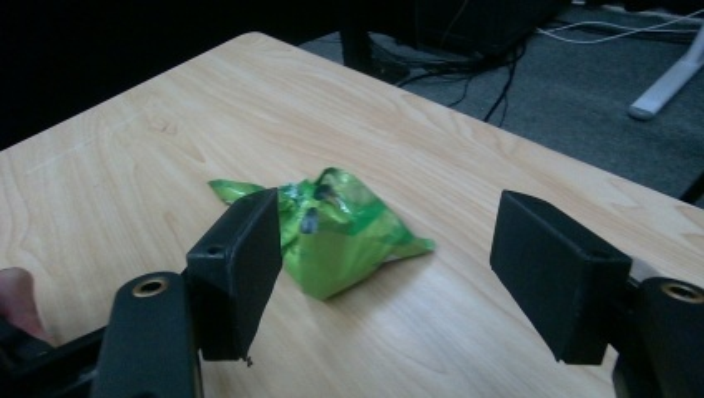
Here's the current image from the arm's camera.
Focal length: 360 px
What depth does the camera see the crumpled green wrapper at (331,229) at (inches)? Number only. 7.3
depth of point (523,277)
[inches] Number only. 3.5
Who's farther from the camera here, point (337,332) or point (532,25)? point (532,25)
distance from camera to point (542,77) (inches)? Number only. 54.1
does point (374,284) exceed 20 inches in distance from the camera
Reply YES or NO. NO
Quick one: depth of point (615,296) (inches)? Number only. 2.7
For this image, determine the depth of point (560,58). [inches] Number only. 56.6
